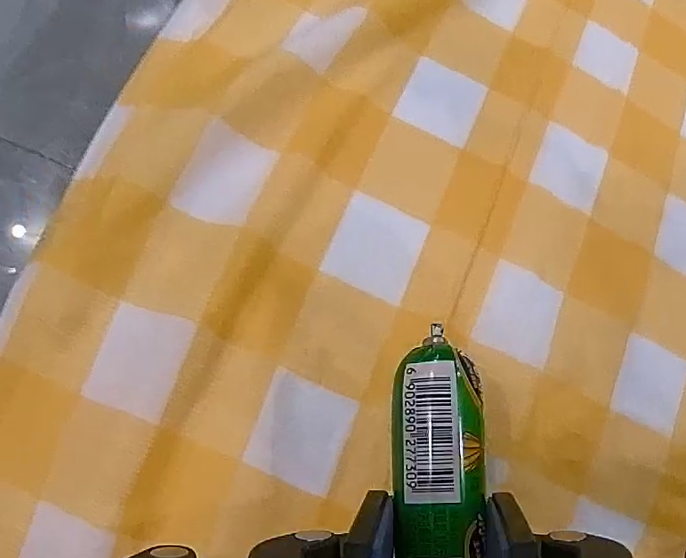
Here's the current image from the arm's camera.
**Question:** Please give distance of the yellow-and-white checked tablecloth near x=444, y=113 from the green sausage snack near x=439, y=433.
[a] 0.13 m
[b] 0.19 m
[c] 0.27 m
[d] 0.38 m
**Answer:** a

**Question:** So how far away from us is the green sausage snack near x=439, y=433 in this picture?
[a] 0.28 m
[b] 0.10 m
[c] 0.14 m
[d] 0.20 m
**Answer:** c

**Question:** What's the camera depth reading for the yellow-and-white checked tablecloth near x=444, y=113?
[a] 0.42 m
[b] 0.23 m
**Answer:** b

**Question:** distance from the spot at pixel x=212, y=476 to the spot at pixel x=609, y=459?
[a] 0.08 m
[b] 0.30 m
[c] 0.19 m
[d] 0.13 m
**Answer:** d

